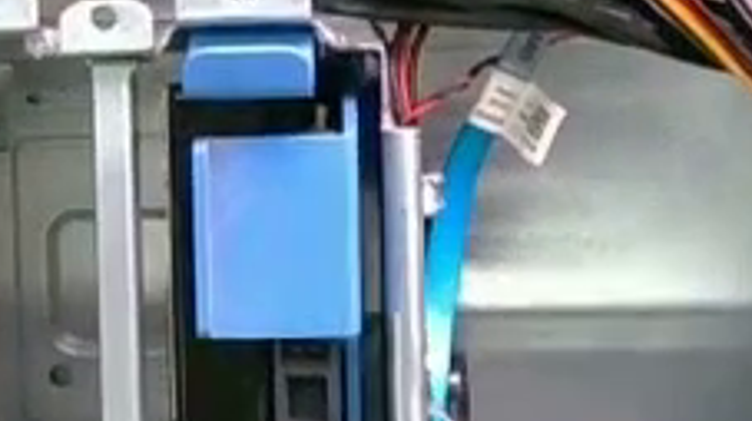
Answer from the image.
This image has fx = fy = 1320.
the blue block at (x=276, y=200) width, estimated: 0.02 m
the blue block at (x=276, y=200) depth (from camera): 0.17 m
